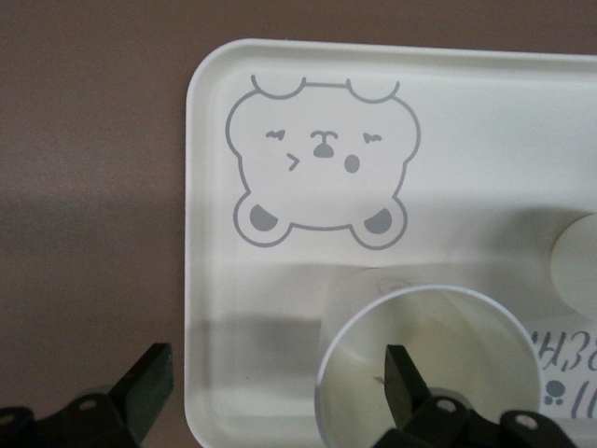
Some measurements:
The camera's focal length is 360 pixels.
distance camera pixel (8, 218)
~19.3 centimetres

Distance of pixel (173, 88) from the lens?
~19.1 centimetres

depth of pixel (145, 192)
~19.4 centimetres

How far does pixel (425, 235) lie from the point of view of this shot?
~19.8 centimetres

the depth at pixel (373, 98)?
~19.2 centimetres

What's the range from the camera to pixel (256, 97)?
~18.9 centimetres

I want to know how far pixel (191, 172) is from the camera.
~18.5 centimetres

